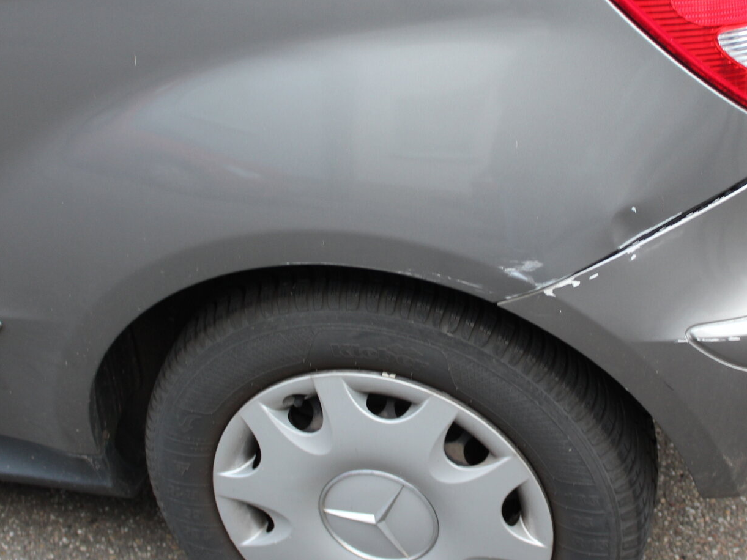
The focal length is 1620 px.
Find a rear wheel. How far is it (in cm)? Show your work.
Pixel: (401, 474)
Opposite edges: (155, 393), (639, 554)
Size in pixels = sqrt((639 - 155)^2 + (554 - 393)^2) = 510 px
Physical size ≈ 59.2 cm
Depth = focal length * physical size / size in pixels = 1620 * 59.2 / 510 = 188.0 cm
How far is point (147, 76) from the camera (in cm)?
169.5
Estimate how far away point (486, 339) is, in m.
1.75
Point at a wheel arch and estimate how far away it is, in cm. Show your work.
Pixel: (178, 309)
Opposite edges: (100, 362), (609, 372)
Size in pixels = sqrt((609 - 100)^2 + (372 - 362)^2) = 509 px
Physical size ≈ 62.1 cm
Depth = focal length * physical size / size in pixels = 1620 * 62.1 / 509 = 197.6 cm
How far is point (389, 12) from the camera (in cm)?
163.2
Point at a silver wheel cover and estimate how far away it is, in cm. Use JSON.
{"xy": [383, 508], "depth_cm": 190.5}
